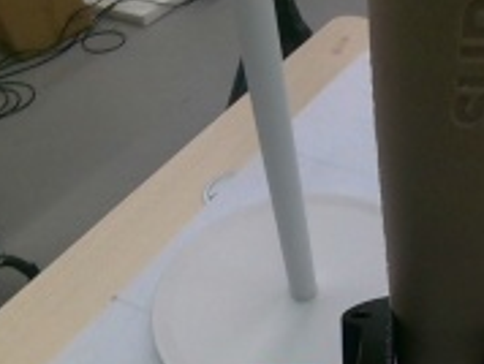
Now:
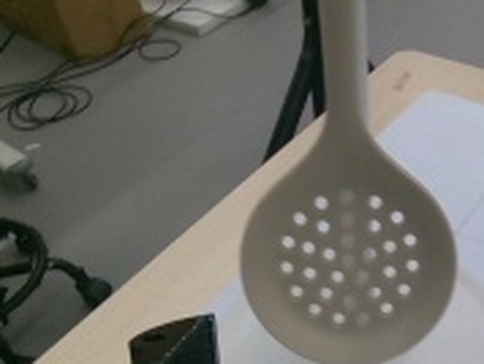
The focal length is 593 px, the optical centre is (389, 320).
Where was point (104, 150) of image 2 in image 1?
[51, 145]
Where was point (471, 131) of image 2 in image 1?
hidden
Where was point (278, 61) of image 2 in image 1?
[227, 47]
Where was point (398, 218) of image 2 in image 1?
moved
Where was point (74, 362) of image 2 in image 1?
[11, 331]
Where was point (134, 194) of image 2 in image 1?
[85, 188]
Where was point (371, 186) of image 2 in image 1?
moved
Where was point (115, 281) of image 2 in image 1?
hidden
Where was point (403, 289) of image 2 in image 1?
moved
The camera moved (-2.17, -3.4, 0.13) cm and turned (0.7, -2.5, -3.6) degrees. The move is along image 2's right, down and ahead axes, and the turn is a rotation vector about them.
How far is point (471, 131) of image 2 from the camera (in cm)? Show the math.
In image 1: hidden, so can't triangulate
Estimated depth ≈ 59.6 cm
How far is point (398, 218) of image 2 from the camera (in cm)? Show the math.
In image 1: it moved, so can't triangulate
Estimated depth ≈ 28.2 cm
